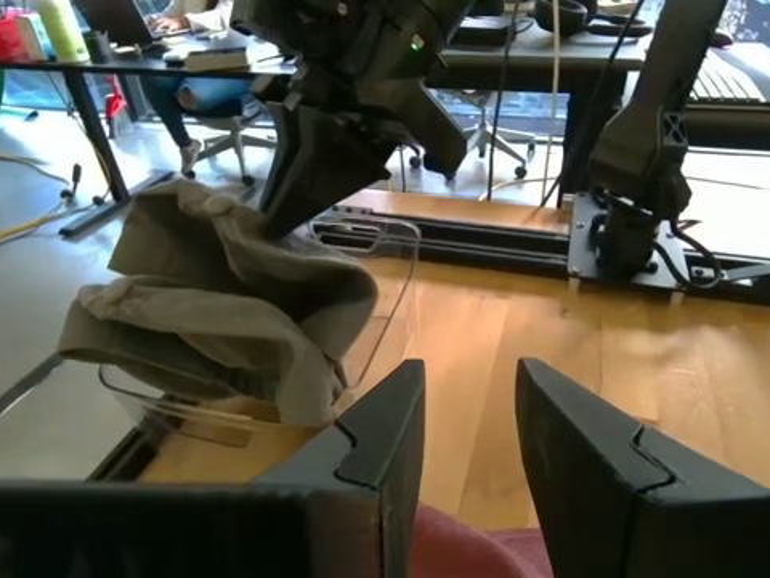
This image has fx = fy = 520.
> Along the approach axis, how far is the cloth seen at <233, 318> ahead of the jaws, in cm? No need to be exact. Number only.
18
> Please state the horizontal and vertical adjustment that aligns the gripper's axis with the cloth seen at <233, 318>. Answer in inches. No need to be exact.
4 to the left; 2 down
